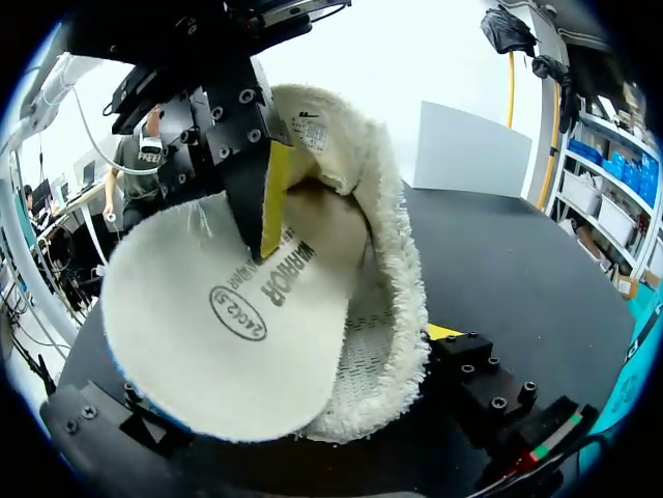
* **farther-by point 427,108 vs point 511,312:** 13.2 cm
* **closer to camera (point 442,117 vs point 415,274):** point 415,274
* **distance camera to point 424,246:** 18.9 cm
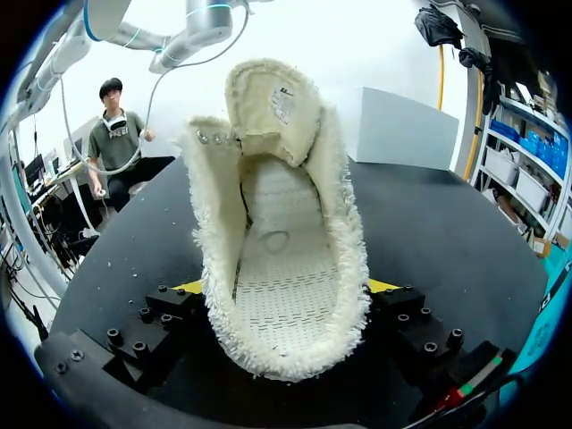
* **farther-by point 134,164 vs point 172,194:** 80.0 cm
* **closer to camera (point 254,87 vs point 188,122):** point 188,122
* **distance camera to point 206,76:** 106.3 cm
